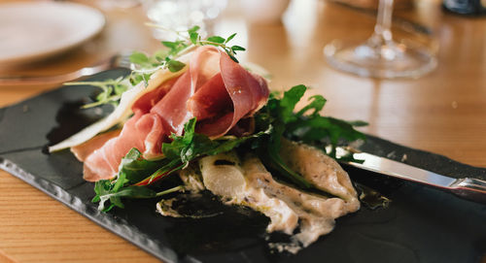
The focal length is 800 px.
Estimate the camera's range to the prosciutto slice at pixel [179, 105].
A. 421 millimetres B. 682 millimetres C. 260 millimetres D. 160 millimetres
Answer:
A
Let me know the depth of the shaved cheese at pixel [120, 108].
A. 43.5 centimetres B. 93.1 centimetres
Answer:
A
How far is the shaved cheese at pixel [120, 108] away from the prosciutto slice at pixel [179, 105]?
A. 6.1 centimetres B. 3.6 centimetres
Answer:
B
